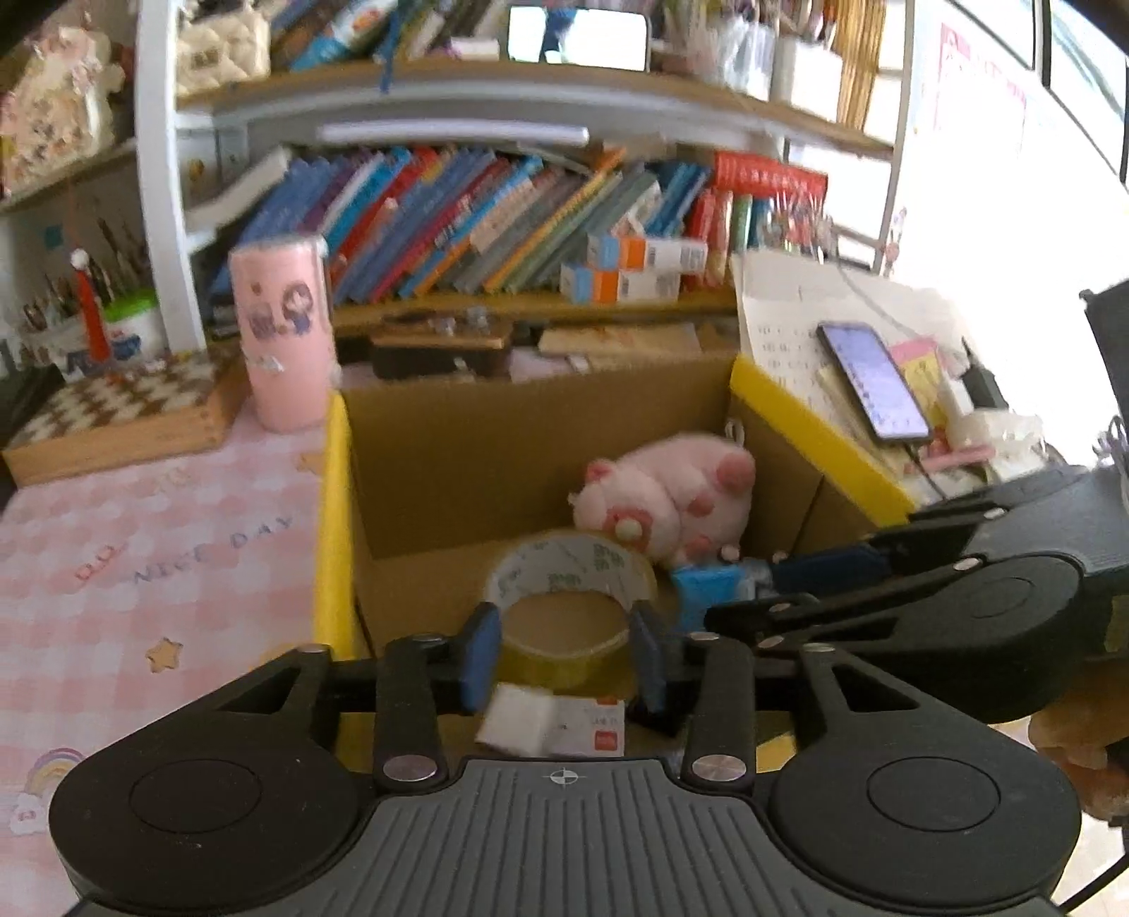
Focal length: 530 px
> I need the width of the pink plush pig @ <676, 501>.
A. 7 cm
B. 16 cm
C. 3 cm
D. 34 cm
A. 7 cm
> Please estimate the real-world length of the pink plush pig @ <676, 501>, taking its longest visible dimension.
A. 7 cm
B. 10 cm
C. 4 cm
B. 10 cm
> Tell me: the phone @ <895, 418> or the pink plush pig @ <676, 501>, which is nearer the camera?
A. the phone
B. the pink plush pig
B. the pink plush pig
> The cardboard box @ <633, 252> vs the pink canister @ <276, 275>, which is nearer the lens?
A. the pink canister
B. the cardboard box
A. the pink canister
